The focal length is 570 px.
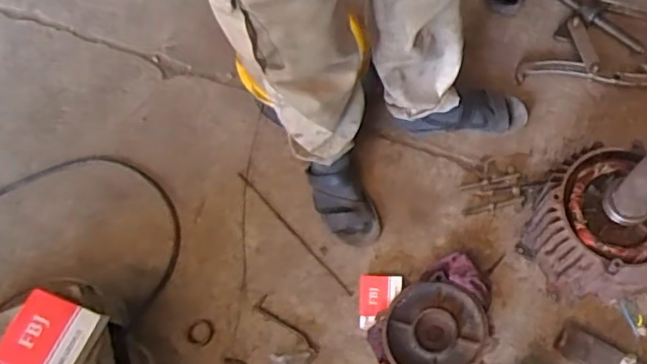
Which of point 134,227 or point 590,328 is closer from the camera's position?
point 590,328

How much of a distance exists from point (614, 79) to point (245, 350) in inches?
35.87

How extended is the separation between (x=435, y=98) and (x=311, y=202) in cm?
32.3

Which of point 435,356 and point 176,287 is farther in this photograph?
point 176,287

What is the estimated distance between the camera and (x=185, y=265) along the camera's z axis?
1153 millimetres

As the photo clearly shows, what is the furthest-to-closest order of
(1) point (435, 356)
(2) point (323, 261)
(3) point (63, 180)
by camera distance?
(3) point (63, 180), (2) point (323, 261), (1) point (435, 356)

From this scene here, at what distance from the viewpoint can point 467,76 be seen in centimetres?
114.2

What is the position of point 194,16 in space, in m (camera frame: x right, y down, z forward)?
(-0.273, -0.362, 1.333)

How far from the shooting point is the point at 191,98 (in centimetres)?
127.2

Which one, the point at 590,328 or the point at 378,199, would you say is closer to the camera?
the point at 590,328

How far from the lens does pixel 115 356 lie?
3.368ft

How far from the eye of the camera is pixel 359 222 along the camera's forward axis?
1.105 m

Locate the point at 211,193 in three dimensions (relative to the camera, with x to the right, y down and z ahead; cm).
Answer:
(-21.5, 2.3, 119.5)

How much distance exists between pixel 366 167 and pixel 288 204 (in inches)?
6.77

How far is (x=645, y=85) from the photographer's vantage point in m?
1.100

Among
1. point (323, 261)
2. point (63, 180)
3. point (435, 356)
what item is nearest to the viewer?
point (435, 356)

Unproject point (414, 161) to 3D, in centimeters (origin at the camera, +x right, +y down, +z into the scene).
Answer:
(19.0, -4.1, 117.0)

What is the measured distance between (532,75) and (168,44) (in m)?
0.780

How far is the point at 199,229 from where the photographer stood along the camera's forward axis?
1.175m

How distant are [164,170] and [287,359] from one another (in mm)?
456

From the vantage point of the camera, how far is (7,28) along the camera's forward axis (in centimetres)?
136.9

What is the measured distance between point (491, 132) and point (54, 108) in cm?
90.6

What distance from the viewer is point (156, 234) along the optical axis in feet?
3.837
